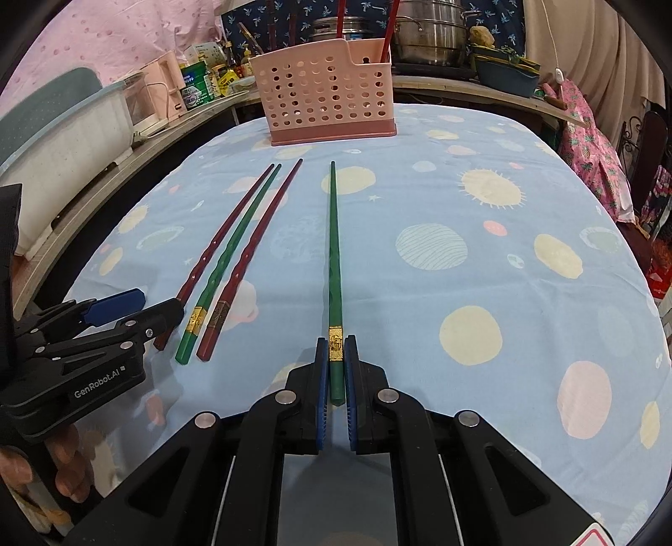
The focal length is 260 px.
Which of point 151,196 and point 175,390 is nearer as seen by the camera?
point 175,390

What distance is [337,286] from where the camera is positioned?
15.5 centimetres

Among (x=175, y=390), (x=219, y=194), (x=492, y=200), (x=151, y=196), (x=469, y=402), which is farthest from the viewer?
(x=151, y=196)

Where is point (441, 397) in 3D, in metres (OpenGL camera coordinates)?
(0.048, -0.054, -0.105)

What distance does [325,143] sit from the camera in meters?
0.309

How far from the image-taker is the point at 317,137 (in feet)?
1.076

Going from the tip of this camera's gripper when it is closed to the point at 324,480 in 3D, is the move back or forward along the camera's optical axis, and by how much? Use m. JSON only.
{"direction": "back", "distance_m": 0.040}

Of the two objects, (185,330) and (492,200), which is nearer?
(185,330)

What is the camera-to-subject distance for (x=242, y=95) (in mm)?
572

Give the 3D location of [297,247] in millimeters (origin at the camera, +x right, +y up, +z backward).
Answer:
(-29, 25, -186)

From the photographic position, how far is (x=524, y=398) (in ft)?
0.307

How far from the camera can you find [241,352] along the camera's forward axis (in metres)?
0.137

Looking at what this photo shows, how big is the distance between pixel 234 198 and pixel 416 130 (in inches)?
10.42

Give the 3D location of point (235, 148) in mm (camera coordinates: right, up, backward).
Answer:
(-173, 226, -377)

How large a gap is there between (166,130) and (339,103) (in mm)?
449

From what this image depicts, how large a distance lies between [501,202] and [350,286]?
157 mm

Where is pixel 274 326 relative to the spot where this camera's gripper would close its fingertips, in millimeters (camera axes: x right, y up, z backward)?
(-37, 11, -16)

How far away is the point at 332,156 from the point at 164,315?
0.241m

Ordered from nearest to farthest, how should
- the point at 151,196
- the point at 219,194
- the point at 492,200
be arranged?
1. the point at 492,200
2. the point at 219,194
3. the point at 151,196

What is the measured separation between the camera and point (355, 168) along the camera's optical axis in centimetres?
25.2

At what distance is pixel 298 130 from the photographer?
1.069 feet

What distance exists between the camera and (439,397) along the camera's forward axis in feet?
0.347

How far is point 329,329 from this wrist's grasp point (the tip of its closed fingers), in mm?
15

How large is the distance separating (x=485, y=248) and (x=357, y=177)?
0.140 meters

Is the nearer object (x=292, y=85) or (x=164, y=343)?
(x=164, y=343)

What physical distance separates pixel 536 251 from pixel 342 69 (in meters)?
0.297

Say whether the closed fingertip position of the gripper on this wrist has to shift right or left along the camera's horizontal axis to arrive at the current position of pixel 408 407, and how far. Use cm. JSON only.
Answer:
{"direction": "right", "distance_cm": 2.0}
